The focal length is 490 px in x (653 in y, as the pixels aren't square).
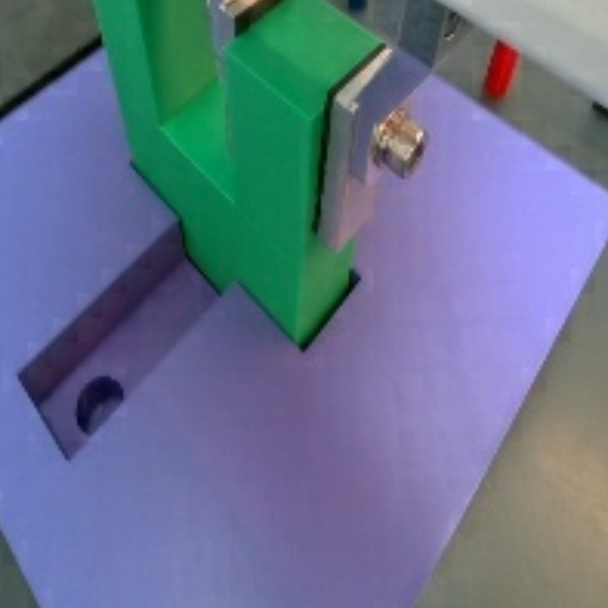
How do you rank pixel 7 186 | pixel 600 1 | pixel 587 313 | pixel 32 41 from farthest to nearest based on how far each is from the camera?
pixel 32 41 → pixel 587 313 → pixel 7 186 → pixel 600 1

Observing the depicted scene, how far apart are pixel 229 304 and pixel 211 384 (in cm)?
2.5

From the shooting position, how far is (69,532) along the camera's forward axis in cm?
14.2

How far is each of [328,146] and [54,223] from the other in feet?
0.419

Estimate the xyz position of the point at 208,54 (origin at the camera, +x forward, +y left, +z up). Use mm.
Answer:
(179, 37, 72)

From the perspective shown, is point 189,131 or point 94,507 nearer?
point 94,507

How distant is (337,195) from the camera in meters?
0.129

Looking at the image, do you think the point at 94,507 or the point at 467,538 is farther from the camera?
the point at 467,538

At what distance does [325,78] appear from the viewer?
0.395 ft

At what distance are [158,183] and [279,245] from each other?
0.072 metres

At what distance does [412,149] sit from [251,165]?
49 millimetres

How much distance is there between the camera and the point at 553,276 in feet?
0.624

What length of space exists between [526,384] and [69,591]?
0.152m

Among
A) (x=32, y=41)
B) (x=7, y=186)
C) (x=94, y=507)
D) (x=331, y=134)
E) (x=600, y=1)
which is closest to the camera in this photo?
(x=600, y=1)

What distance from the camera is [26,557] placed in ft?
0.454

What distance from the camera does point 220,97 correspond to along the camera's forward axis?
185 mm

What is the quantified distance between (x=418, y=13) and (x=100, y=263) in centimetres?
13.9

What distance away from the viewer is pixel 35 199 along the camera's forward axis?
19.5 centimetres

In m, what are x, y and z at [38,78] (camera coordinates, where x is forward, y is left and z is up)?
(0.298, 0.174, 0.111)

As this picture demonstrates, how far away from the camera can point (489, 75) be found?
31.2cm

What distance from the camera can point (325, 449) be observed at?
0.516 feet

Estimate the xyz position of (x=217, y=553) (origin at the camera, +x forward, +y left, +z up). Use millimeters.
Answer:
(142, 25, -55)

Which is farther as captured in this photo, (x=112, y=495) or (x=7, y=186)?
(x=7, y=186)
